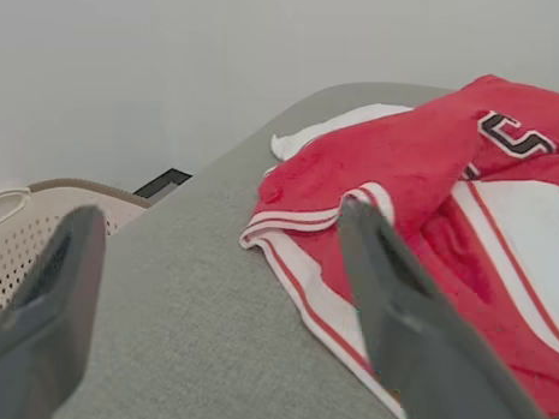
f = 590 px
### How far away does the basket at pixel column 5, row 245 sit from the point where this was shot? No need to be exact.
approx. 85 cm

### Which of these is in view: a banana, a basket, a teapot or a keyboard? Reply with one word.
Basket

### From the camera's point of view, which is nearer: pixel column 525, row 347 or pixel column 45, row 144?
pixel column 525, row 347

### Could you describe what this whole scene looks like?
A red and white piece of clothing lies crumpled on a grey surface, with a pale wall behind it. Two blurry dark gripper fingers reach in from the bottom, and part of a light, perforated basket shows at the left edge.

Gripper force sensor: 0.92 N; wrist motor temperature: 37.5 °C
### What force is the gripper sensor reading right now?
It reads 0.92 N.

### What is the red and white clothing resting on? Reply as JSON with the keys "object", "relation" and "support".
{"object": "red and white clothing", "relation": "on", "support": "grey surface"}

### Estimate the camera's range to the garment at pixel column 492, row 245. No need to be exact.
approx. 31 cm

